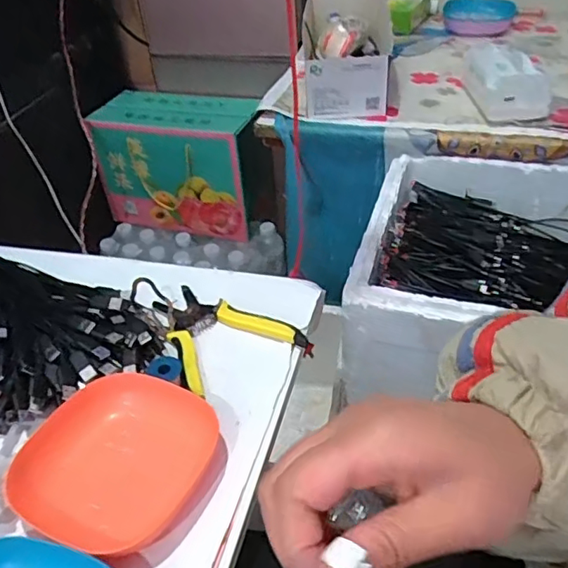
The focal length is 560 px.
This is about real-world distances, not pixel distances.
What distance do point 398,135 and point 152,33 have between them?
21.95 inches

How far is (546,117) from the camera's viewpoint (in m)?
0.786

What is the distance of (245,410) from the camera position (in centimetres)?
47.4

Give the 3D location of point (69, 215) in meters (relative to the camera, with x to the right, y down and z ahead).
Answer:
(-0.382, -0.122, 1.003)

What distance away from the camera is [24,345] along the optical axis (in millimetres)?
506

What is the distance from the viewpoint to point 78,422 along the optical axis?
1.475 ft

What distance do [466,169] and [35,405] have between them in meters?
0.630

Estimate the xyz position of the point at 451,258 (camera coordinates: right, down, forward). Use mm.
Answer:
(196, -30, 656)

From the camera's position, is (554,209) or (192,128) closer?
(554,209)

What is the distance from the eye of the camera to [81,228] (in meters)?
1.025

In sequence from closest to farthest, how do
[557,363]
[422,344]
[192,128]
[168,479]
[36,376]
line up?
[557,363] < [168,479] < [36,376] < [422,344] < [192,128]

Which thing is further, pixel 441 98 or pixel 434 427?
pixel 441 98

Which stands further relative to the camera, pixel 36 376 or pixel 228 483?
pixel 36 376

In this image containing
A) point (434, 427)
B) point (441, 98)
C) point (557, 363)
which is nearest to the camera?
point (434, 427)

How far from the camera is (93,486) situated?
0.422 meters

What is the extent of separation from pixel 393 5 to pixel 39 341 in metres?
0.934

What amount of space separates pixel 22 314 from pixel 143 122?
59.4cm

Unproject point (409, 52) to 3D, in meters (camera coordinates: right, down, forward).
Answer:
(0.233, -0.431, 1.044)

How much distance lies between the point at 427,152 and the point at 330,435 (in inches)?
25.56

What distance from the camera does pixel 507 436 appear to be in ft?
0.757

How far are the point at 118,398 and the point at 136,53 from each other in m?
0.869

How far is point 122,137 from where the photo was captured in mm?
1054

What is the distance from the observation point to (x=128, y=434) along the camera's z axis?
44.9 cm
